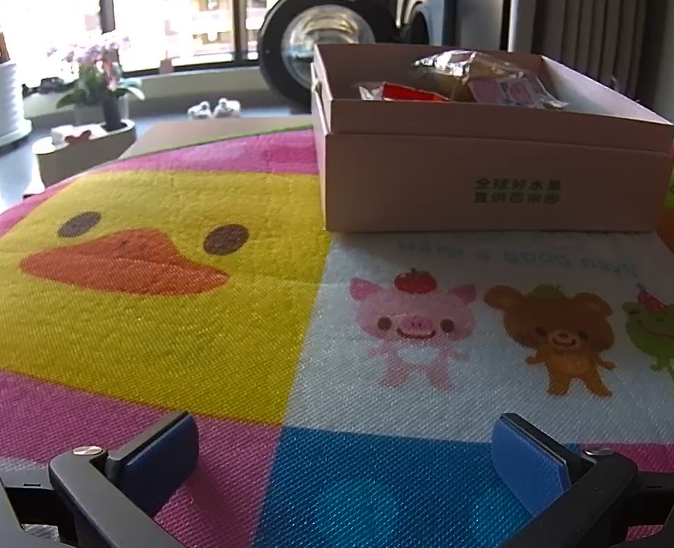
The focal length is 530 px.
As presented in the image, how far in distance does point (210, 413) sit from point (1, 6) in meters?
2.854

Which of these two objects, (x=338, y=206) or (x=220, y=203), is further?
(x=220, y=203)

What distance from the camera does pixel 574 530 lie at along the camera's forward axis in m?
0.067

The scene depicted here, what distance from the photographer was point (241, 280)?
0.766 ft

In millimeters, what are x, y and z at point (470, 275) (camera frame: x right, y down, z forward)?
(61, 1, 238)

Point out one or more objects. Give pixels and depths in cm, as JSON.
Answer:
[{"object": "counter", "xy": [112, 254], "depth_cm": 24.6}]

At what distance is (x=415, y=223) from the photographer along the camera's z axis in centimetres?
26.7

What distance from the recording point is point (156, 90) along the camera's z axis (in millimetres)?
2508

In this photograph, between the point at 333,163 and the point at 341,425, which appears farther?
the point at 333,163

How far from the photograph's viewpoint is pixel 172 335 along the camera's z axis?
19.8 centimetres

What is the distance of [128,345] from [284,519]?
9.7 centimetres

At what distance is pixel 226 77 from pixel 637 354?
2641 millimetres

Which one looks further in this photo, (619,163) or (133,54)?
(133,54)

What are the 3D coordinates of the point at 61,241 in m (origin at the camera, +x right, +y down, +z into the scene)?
(-0.148, -0.018, 0.258)

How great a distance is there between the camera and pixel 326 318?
8.32 inches

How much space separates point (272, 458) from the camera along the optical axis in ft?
0.497

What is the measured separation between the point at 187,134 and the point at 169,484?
0.389m

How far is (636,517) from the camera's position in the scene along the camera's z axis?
81mm
